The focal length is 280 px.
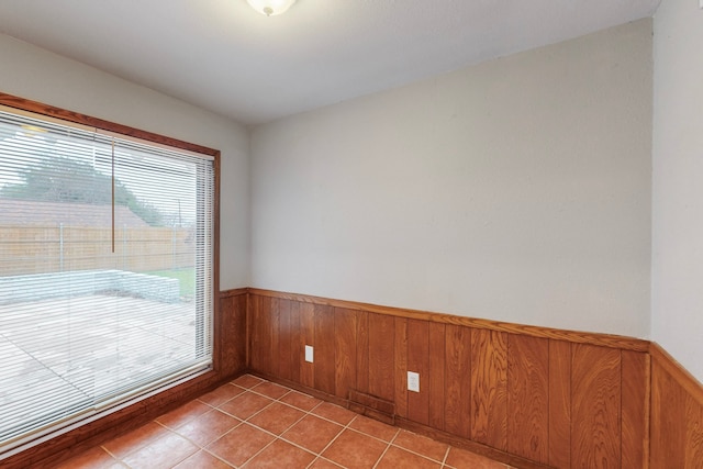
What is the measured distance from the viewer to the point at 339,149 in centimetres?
226

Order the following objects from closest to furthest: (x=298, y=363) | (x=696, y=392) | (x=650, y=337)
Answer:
(x=696, y=392) → (x=650, y=337) → (x=298, y=363)

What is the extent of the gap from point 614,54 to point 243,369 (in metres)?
3.48

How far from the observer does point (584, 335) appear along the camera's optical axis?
4.86 ft

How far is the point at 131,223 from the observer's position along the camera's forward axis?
6.66 feet

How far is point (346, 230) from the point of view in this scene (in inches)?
87.7

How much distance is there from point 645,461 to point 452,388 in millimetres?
893

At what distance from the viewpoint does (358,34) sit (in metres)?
1.50

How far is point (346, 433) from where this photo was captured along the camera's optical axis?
190 cm

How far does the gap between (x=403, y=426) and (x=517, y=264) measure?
1.34 metres

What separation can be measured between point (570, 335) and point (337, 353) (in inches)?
60.2

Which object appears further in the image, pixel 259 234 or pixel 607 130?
pixel 259 234

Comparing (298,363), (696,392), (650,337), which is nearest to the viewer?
(696,392)

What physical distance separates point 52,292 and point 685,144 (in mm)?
3154

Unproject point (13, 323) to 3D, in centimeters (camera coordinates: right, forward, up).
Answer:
(-183, 154, -48)

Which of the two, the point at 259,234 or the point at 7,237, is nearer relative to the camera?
the point at 7,237

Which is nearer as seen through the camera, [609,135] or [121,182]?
[609,135]

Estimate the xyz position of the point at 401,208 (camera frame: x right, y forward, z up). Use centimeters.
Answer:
(35, 200, 18)

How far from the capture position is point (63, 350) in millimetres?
1708

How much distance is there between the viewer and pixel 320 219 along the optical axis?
236cm

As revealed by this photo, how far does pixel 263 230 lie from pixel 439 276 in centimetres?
169

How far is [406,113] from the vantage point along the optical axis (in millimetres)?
1979

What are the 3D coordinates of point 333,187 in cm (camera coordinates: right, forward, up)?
(-15, 229, 38)
